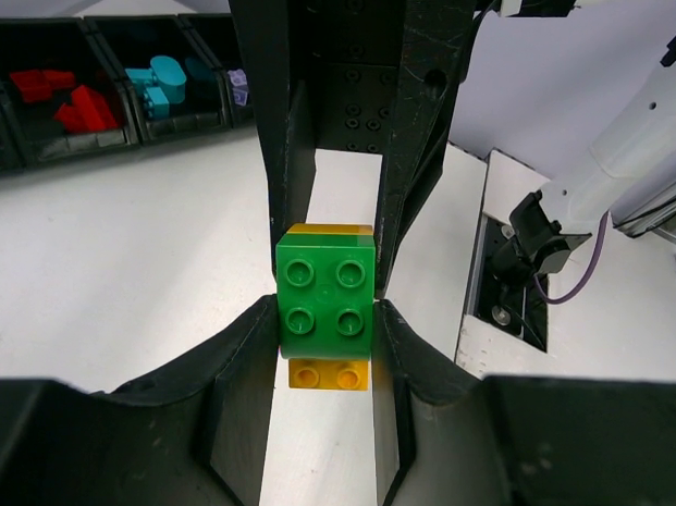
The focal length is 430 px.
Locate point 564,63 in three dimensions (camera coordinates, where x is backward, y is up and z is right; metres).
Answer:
(-0.670, 0.299, 0.358)

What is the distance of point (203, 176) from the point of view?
1.792 ft

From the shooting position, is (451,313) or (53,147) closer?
(53,147)

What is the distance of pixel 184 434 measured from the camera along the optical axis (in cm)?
5.8

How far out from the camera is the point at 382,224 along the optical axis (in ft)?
0.51

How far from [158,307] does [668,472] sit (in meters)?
0.46

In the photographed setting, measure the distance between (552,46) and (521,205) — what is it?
0.997 ft

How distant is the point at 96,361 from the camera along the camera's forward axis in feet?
1.27

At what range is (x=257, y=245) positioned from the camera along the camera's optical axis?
1.692 feet

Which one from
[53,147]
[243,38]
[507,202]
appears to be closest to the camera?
[243,38]

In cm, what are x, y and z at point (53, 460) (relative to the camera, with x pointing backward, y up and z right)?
(-3.7, -1.8, -2.5)

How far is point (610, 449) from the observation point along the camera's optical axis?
0.03m

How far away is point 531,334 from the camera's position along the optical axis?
57.9cm

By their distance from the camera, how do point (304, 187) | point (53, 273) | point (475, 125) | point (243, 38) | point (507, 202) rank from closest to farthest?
point (243, 38), point (304, 187), point (53, 273), point (507, 202), point (475, 125)

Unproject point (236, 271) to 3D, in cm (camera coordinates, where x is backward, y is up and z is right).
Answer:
(-48.7, -2.1, -11.6)

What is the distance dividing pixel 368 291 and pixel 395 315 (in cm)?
1.2

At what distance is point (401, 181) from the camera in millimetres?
153

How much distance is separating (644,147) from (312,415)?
1.346 feet

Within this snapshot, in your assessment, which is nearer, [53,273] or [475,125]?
[53,273]

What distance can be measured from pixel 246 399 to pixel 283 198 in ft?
0.28

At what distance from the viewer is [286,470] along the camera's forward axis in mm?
388

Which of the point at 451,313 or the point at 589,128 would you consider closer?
the point at 451,313

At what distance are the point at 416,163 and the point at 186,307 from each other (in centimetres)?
35.8
